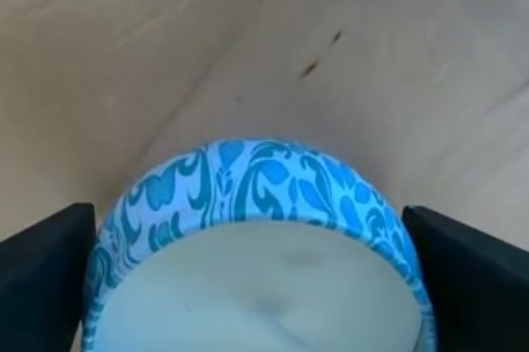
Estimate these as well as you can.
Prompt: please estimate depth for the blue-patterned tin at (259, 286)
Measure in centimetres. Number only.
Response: 10

